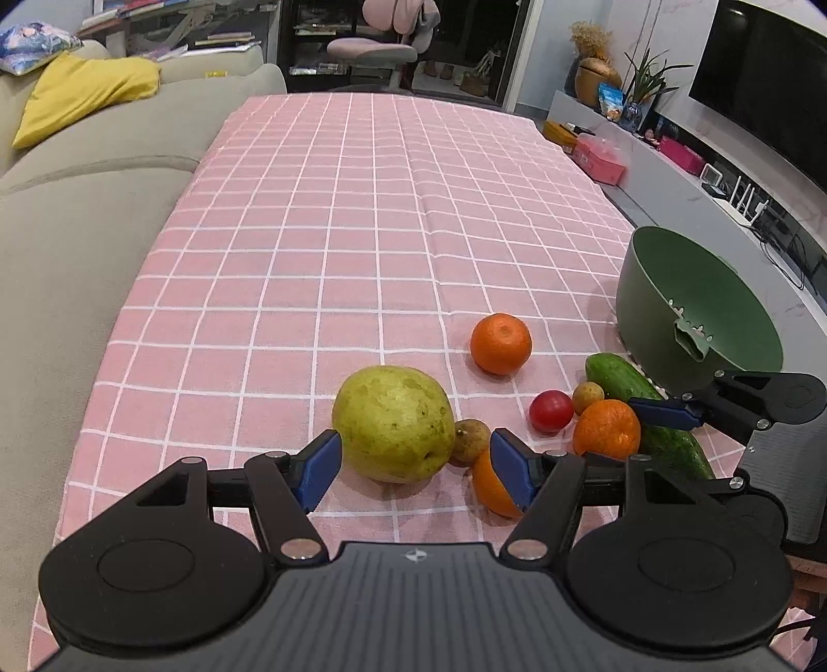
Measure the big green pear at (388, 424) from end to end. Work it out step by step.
Actual size ≈ 6.0 cm
Endpoints: (332, 423), (455, 426)
Size in the image = √((455 − 332)² + (426 − 423)²) = 123 px
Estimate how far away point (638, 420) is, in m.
0.215
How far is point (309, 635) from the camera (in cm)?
4.0
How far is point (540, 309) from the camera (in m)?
0.326
